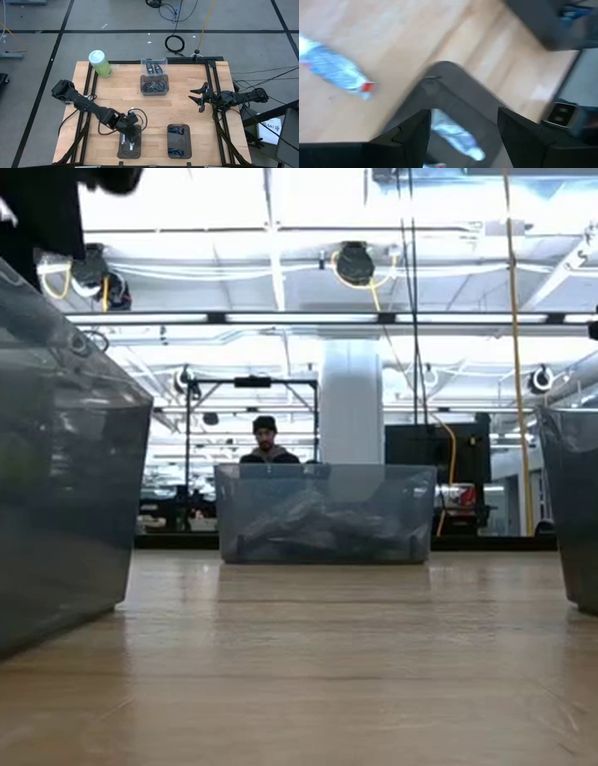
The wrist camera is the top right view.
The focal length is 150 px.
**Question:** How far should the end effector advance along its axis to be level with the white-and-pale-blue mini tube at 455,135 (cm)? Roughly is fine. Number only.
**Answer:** 8

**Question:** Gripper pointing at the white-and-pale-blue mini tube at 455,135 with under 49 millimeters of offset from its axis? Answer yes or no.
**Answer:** No

